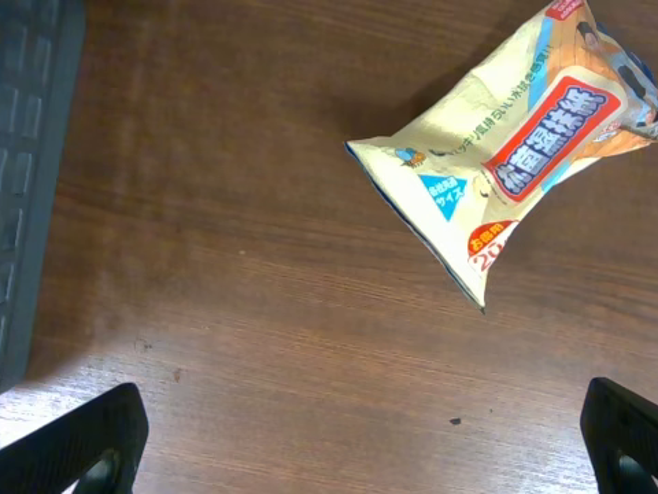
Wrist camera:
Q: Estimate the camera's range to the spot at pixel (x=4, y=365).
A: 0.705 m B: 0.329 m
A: B
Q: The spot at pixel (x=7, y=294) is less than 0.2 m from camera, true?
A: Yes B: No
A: B
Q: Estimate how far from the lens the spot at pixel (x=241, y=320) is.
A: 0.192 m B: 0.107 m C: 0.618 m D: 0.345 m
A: D
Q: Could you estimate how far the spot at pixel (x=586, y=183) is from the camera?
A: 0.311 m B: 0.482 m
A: A
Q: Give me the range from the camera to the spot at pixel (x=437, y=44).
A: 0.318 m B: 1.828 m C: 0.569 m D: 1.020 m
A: A
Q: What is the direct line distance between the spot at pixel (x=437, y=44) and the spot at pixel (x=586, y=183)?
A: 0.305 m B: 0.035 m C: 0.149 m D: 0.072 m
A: C
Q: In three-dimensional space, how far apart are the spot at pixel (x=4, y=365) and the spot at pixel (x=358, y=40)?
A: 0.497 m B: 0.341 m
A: B
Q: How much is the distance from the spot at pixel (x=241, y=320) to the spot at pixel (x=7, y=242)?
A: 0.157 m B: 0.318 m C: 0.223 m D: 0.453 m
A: A
